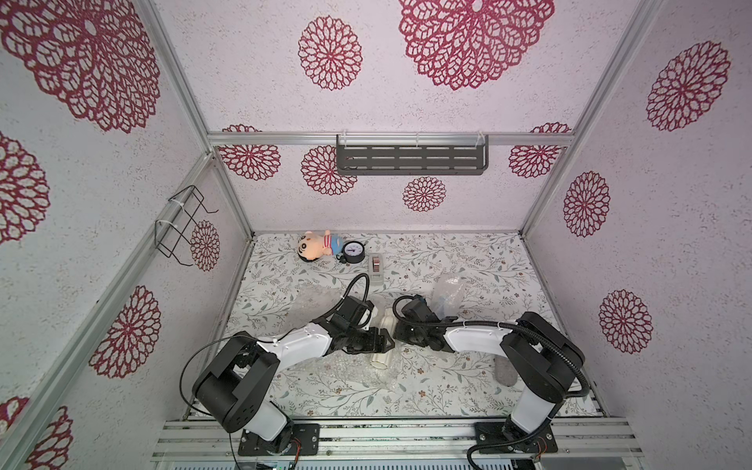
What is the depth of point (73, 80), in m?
0.542
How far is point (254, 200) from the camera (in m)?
1.148
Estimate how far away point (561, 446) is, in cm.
75.2
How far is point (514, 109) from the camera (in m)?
0.899
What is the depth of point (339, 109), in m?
0.892
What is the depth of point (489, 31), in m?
0.744
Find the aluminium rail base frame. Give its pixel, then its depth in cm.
(610, 443), 76.1 cm
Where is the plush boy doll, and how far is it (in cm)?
(311, 247), 108.3 cm
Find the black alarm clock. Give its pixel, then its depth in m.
(353, 252), 1.140 m
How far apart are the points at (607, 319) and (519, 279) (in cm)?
29.0
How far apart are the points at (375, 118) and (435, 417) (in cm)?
89.7
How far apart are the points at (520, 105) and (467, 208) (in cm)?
40.9
